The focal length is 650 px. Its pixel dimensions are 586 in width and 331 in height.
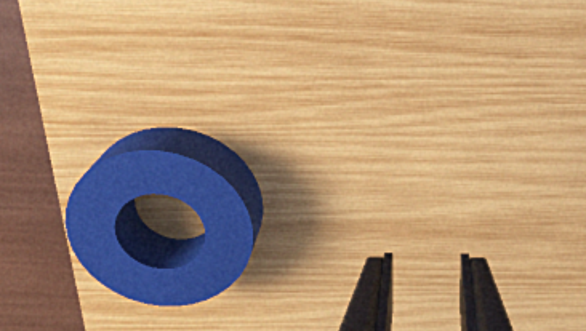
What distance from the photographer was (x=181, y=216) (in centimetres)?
27.1

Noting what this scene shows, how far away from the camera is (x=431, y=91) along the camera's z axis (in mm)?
231

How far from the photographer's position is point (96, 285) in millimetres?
293

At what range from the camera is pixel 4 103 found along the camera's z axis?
0.258 m

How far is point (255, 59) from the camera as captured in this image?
23.5 cm

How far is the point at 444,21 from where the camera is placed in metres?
0.218

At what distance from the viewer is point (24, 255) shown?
0.290m
